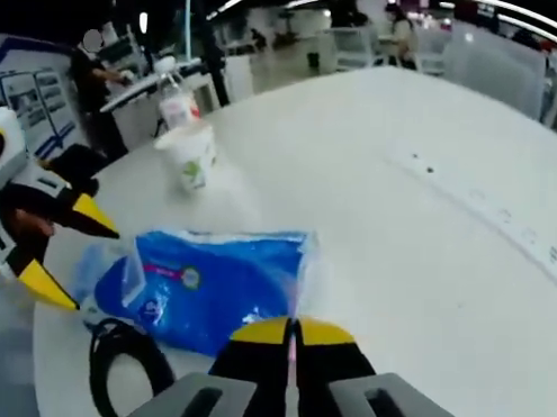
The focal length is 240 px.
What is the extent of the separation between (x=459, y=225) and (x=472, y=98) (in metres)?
0.557

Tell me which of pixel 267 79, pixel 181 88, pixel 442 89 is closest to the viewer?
pixel 181 88

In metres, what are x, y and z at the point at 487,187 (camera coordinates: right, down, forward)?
(0.262, -0.029, 0.213)

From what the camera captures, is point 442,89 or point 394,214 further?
point 442,89

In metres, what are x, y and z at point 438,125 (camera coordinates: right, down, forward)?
(0.285, -0.152, 0.340)

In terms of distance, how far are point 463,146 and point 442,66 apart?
2633mm

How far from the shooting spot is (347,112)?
0.415 m

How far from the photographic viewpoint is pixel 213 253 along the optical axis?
0.161 metres

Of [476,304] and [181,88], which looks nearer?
[476,304]

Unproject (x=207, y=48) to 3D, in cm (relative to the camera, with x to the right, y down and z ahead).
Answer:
(-20.9, -46.1, 55.5)

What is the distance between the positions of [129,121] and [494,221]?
6.484 feet

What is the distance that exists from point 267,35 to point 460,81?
4.638 meters

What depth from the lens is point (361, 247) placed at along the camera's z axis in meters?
0.196

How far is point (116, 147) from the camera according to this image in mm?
1733

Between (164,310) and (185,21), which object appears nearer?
(164,310)

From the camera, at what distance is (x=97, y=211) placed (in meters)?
0.151

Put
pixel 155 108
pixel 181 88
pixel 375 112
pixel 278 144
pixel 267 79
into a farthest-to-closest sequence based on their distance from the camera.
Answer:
1. pixel 267 79
2. pixel 155 108
3. pixel 375 112
4. pixel 278 144
5. pixel 181 88

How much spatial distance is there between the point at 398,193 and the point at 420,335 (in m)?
0.153

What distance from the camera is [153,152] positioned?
458mm

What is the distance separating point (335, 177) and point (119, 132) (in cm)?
185.4

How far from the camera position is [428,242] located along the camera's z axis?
0.183m

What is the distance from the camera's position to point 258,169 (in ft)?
1.034

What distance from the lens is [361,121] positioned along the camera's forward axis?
37.6 centimetres
